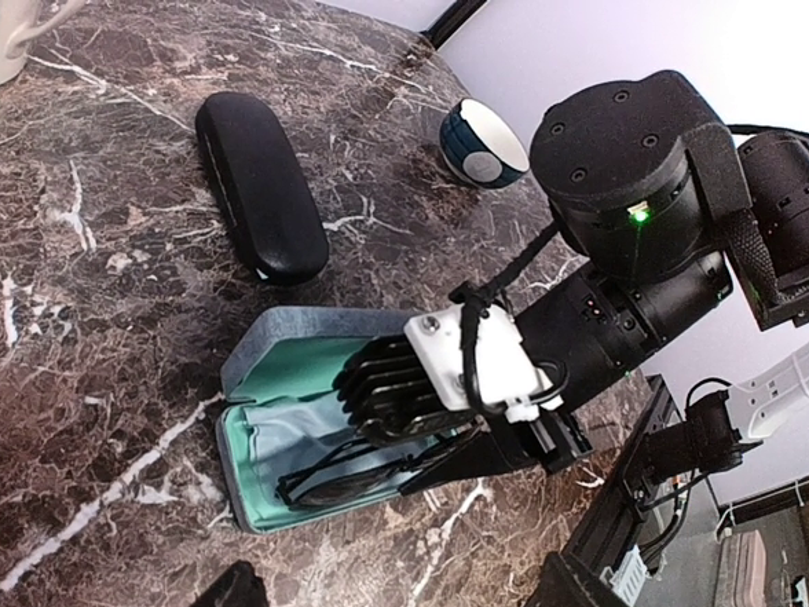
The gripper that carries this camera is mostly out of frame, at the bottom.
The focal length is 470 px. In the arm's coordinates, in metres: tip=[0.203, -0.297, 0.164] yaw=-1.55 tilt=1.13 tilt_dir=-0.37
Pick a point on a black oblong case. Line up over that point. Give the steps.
Black oblong case: pixel (260, 189)
Going straight down, the gripper lands at: (204, 583)
Gap right in the picture ~ -0.018 m, ignoring height (the point only appears right of the landing spot because of the viewpoint)
Gap up in the picture ~ 0.223 m
Picture right, in the arm's axes = (cos(yaw), sin(yaw)) = (cos(-1.55), sin(-1.55)) = (0.021, -1.000)
Picture up, in the arm's axes = (-sin(yaw), cos(yaw)) = (1.000, 0.021)
Move = gap right * picture right + gap up * picture up = -0.018 * (0.021, -1.000) + 0.223 * (1.000, 0.021) = (0.223, 0.023) m
Goal = tip + move = (0.203, -0.297) + (0.223, 0.023) = (0.426, -0.274) m
Distance to move = sqrt(0.223**2 + 0.023**2) = 0.224 m
Lined up already (within 0.02 m)? 0.224 >= 0.02, so no
